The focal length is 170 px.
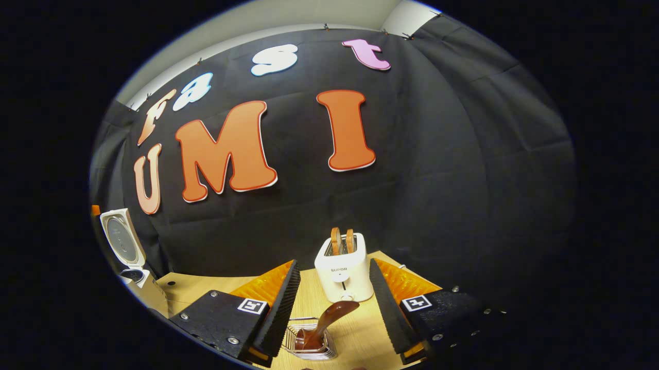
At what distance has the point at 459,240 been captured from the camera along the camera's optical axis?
0.418m

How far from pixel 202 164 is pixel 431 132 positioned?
79.0 centimetres

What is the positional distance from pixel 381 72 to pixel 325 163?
0.538 meters

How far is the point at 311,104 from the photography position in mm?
466

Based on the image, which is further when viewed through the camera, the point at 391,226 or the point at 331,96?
the point at 391,226

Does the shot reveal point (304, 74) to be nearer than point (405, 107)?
Yes

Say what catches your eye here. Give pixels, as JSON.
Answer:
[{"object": "wire chopstick holder", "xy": [309, 342]}, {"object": "wooden spoon", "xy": [324, 320]}]

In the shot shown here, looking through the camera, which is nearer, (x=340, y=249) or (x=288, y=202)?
(x=340, y=249)

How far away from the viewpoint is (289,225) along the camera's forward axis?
50.4 centimetres

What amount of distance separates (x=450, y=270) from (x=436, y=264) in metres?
0.070

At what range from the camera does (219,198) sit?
0.440 metres

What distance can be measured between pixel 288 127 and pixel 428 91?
57.7cm

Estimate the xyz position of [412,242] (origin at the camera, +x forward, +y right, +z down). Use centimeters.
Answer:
(53.7, 30.4, 23.0)

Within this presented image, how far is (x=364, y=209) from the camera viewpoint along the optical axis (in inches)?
21.65

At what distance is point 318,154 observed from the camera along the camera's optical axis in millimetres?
486

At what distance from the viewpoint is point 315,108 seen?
18.46 inches

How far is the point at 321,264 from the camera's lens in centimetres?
33.6

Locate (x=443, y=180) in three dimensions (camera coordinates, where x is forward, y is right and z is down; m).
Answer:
(0.464, 0.379, -0.031)
